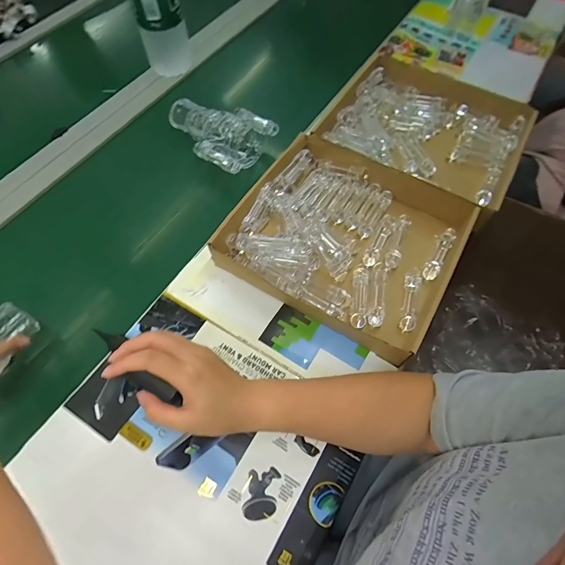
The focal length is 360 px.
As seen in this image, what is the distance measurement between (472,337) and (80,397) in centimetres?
90.3

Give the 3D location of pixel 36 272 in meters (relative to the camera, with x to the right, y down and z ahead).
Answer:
(-0.556, -0.022, 0.820)

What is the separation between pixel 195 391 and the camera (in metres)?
0.330

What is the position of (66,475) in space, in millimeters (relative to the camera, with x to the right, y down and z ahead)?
(-240, 215, 404)

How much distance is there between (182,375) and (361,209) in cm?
42.6

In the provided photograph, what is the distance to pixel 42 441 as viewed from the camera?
0.417 metres

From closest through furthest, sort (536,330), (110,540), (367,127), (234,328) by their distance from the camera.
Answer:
(110,540) < (234,328) < (367,127) < (536,330)

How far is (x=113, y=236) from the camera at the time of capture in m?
0.862

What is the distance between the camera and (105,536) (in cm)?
37.8

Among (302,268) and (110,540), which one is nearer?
(110,540)

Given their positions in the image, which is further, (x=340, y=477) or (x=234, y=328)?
(x=234, y=328)

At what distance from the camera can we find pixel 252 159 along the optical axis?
651 mm

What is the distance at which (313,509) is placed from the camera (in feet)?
1.313

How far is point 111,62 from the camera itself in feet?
4.788

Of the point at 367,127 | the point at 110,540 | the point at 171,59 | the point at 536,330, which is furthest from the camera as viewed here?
the point at 536,330

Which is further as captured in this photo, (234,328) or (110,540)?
(234,328)

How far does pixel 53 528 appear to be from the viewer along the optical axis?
0.374 meters

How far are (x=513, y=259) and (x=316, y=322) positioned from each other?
56.4 centimetres

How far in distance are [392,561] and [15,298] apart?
2.851ft

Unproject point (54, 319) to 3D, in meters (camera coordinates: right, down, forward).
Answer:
(-0.529, 0.085, 0.844)

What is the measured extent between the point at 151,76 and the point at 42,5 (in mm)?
656

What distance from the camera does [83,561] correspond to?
36.1 centimetres

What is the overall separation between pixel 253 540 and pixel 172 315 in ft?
0.947
